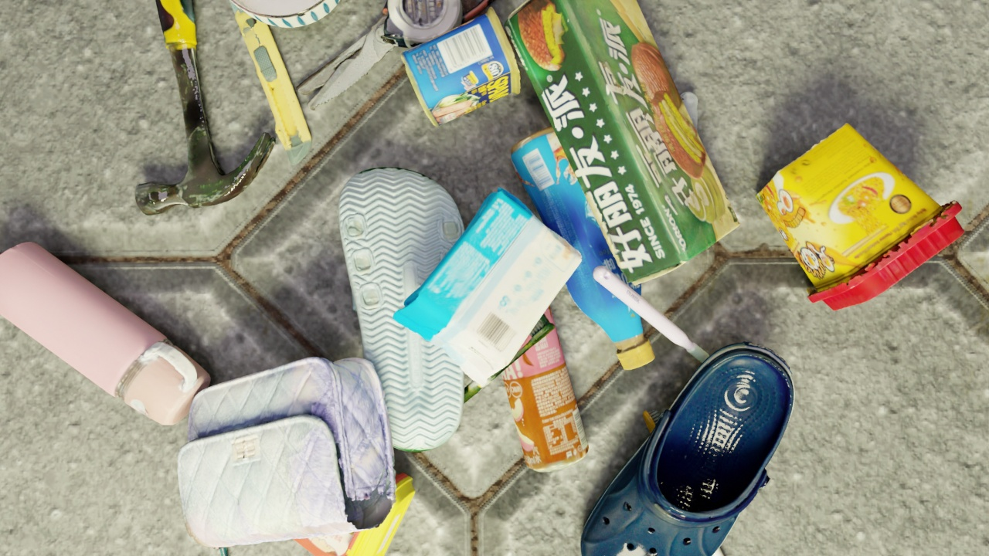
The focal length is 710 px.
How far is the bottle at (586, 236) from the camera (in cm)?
61.8
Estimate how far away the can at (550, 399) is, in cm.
62.4
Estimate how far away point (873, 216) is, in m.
0.541
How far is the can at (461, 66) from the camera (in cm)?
59.8
